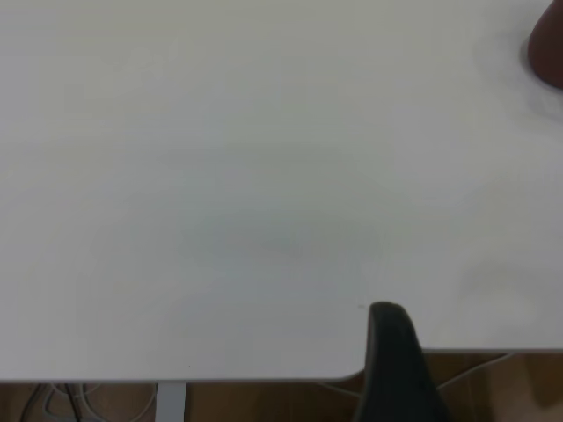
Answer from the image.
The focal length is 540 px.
Please report the distance between the lens and pixel (115, 61). Report lengths in inches. Tell me briefly. Estimated at 23.5 inches.
Please report the distance between the lens and pixel (60, 263). Report lengths in inches. Tell me briefly. Estimated at 19.4 inches.
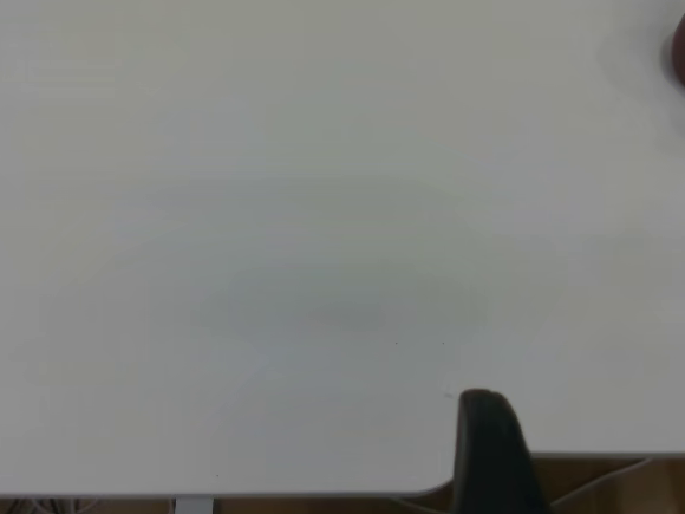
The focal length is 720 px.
Please report the distance between the lens and pixel (359, 125). Report lengths in inches. Tell me briefly. Estimated at 22.9 inches.
Please report the distance between the lens and pixel (553, 377). Report lengths in inches. Tell me briefly. Estimated at 19.1 inches.
